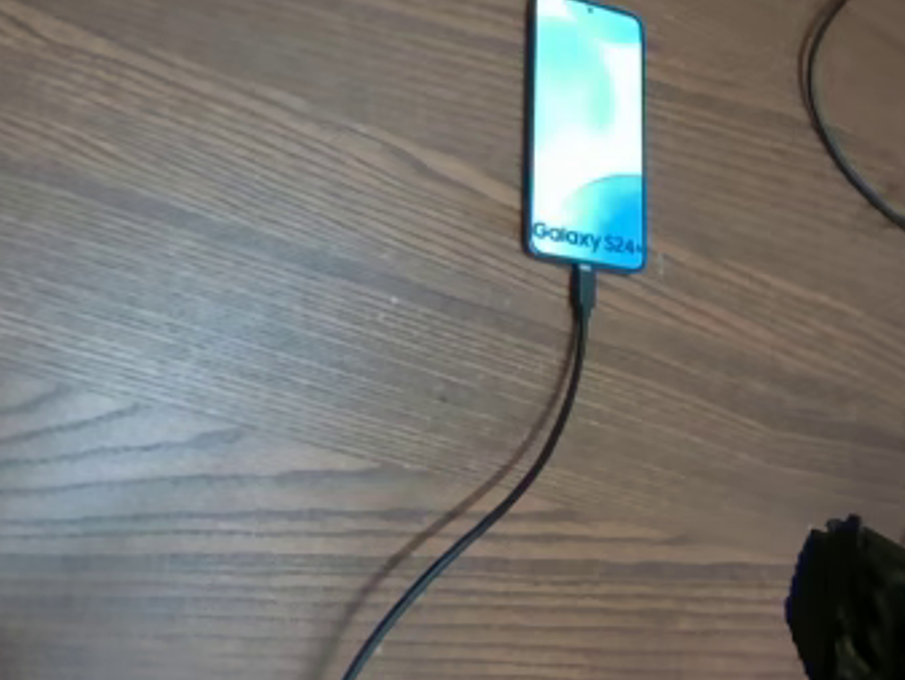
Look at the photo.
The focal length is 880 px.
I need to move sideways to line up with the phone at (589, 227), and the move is 134 millimetres right.
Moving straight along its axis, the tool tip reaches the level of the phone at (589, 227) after 365 millimetres.
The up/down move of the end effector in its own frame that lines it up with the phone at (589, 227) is 118 millimetres down.
